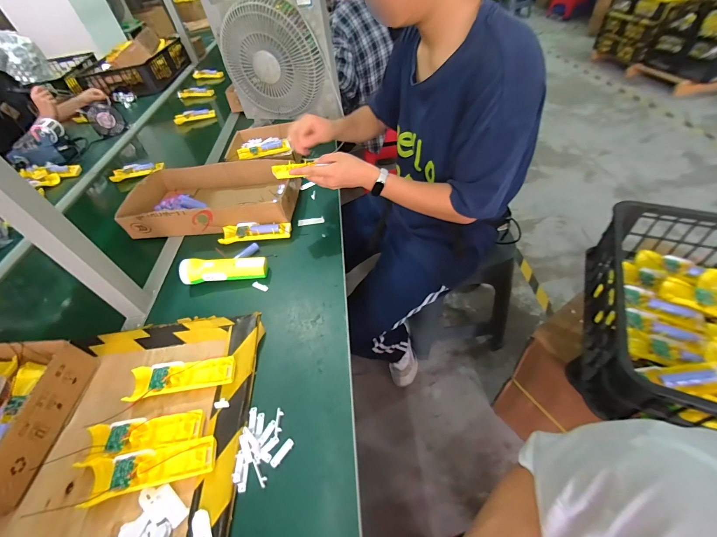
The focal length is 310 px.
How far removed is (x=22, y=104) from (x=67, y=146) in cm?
48.9

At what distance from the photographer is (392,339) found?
1.12 metres

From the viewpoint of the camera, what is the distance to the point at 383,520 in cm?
93.9

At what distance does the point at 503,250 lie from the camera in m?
0.95

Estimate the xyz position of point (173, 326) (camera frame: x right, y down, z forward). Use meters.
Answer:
(-0.343, 0.108, 0.581)

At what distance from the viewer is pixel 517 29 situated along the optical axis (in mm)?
523

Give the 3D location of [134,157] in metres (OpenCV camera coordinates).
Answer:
(-1.004, -0.496, 1.399)

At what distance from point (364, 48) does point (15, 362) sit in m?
1.53

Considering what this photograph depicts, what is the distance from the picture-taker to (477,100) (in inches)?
21.14

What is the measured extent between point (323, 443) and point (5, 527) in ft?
1.36

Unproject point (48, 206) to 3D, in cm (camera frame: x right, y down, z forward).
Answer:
(-45.6, -9.2, 46.0)

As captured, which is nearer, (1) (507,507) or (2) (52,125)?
(1) (507,507)

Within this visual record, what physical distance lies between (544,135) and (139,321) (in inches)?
105.97

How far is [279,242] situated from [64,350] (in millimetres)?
404

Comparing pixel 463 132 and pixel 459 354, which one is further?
pixel 459 354

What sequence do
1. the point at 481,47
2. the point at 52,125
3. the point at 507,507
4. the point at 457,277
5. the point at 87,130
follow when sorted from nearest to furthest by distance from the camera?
the point at 507,507 → the point at 481,47 → the point at 457,277 → the point at 52,125 → the point at 87,130

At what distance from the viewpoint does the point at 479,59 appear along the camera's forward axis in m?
0.52

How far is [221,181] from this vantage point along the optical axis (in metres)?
0.90

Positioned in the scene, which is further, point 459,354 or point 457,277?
point 459,354

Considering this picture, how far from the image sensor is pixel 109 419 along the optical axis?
467 mm

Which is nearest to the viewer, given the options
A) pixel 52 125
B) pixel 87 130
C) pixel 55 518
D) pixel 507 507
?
pixel 507 507

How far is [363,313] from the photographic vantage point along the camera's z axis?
0.93 m

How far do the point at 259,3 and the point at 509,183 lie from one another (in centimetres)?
79.8
